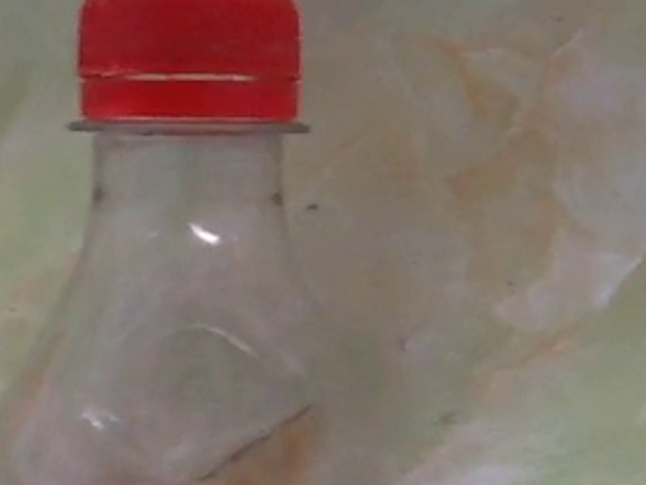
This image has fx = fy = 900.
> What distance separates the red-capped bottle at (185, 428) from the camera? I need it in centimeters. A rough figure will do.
Roughly 16 centimeters.
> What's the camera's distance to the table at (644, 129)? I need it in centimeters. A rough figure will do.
Roughly 14 centimeters.
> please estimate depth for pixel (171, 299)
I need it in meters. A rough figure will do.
Roughly 0.16 meters.
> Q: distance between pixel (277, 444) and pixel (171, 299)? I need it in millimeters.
Roughly 31 millimeters.
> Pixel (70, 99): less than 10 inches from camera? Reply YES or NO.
YES.
